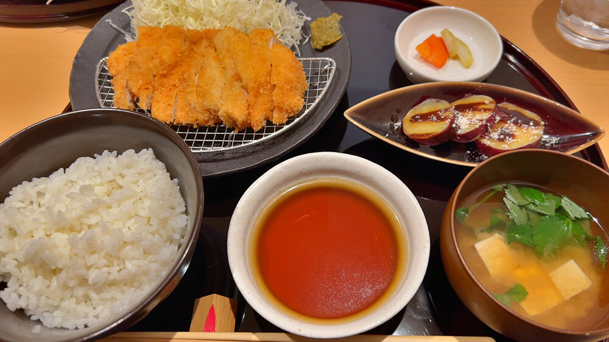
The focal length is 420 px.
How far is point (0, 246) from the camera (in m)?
0.225
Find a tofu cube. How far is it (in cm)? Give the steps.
Pixel: (570, 279)
Edges: (554, 269), (585, 289)
Size in pixels = √((585 − 554)² + (289 − 269)²) = 37 px
Actual size ≈ 2.0 cm
Distance from the camera = focal length × actual size ÷ size in pixels = 420 × 2.0 ÷ 37 = 22.7 cm
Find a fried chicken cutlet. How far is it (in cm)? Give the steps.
Pixel: (209, 76)
Edges: (109, 67), (306, 86)
Size in pixels = √((306 − 109)² + (86 − 67)²) = 198 px
Actual size ≈ 15.4 cm
Distance from the camera = focal length × actual size ÷ size in pixels = 420 × 15.4 ÷ 198 = 32.7 cm
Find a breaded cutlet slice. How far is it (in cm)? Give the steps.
Pixel: (231, 83)
Edges: (225, 28), (237, 129)
Size in pixels = √((237 − 225)² + (129 − 28)²) = 102 px
Actual size ≈ 7.7 cm
Distance from the camera = focal length × actual size ÷ size in pixels = 420 × 7.7 ÷ 102 = 31.7 cm
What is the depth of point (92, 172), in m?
0.255
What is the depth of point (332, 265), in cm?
24.4
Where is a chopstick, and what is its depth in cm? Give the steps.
Pixel: (277, 338)
Edges: (106, 338), (493, 341)
Size in pixels = √((493 − 106)² + (341 − 338)²) = 387 px
Actual size ≈ 20.1 cm
Distance from the camera = focal length × actual size ÷ size in pixels = 420 × 20.1 ÷ 387 = 21.8 cm
